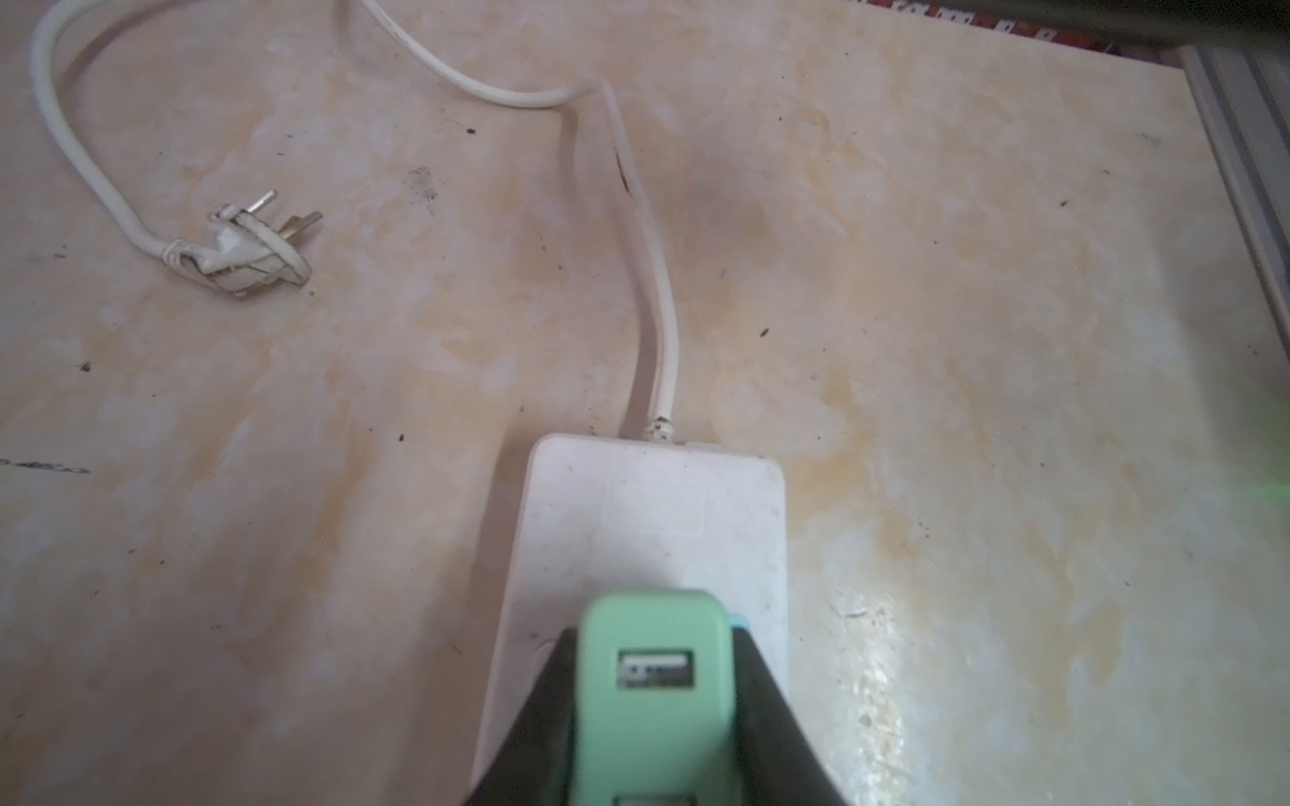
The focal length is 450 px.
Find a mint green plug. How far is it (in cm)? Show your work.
Location: (656, 642)
Edge pixels: (575, 698), (735, 698)
Size in pixels = 735 − 575 = 160 px
True size ≈ 2.5 cm
Distance from the camera = focal length × true size / size in pixels = 450 × 2.5 / 160 = 7.0 cm
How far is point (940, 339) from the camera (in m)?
0.196
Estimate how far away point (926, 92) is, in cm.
25.6
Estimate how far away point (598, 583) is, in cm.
12.0
